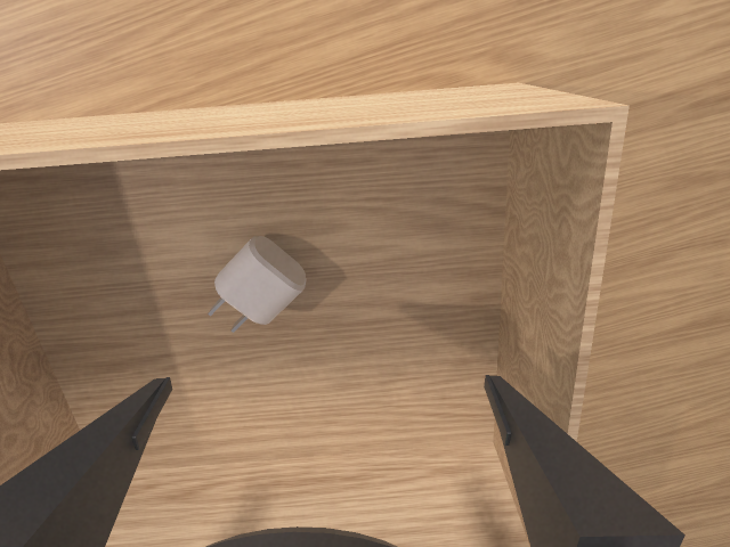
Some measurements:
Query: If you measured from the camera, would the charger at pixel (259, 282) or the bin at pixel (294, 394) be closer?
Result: It's the charger.
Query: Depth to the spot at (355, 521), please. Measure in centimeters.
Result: Close to 23.1 cm.
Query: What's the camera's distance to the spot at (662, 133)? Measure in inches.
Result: It's 7.8 in away.
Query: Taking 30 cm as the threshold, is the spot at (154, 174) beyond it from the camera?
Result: no
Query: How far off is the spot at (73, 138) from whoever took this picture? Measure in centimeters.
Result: Roughly 13.2 cm from the viewpoint.
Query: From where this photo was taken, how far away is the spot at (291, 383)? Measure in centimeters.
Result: Looks like 24.7 cm.
